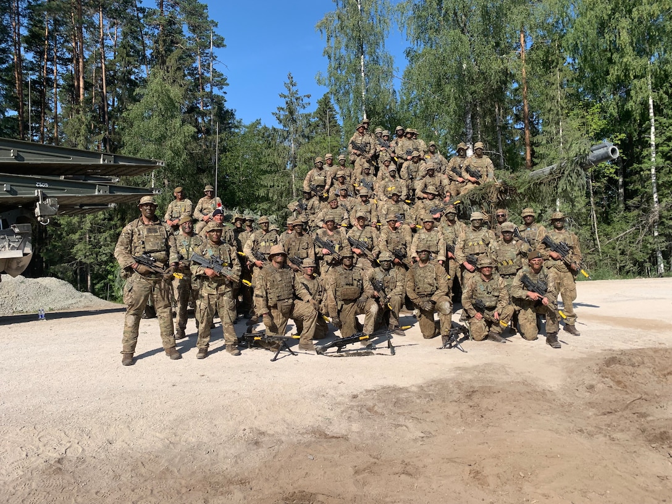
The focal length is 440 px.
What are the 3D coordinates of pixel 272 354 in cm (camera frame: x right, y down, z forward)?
(-102, 166, 704)

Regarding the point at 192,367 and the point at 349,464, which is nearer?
the point at 349,464

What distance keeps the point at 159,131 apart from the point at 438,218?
15.7 meters

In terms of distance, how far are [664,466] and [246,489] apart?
11.0 feet

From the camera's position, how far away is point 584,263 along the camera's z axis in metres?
19.2

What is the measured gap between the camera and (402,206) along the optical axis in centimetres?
1191

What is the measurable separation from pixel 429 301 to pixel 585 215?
1827 cm

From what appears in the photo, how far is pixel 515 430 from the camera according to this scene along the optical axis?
418 centimetres

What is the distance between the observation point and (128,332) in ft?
21.8

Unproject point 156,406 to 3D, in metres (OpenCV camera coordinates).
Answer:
(-2.03, 1.75, 4.93)

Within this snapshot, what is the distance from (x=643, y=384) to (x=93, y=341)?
356 inches

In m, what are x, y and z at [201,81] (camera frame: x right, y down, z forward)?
(-9.33, -11.81, 30.22)

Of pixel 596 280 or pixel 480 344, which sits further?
pixel 596 280

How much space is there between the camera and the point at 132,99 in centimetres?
2548

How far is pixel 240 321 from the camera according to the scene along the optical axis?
10.0 m

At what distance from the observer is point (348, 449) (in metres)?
3.93

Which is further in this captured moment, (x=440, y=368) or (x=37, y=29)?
(x=37, y=29)

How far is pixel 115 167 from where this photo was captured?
10773 millimetres

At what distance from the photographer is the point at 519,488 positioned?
3221mm

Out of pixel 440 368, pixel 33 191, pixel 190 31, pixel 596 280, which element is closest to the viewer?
pixel 440 368

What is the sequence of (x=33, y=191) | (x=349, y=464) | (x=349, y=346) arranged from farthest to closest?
(x=33, y=191) > (x=349, y=346) > (x=349, y=464)

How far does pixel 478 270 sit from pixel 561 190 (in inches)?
126

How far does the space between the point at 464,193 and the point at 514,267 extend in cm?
372
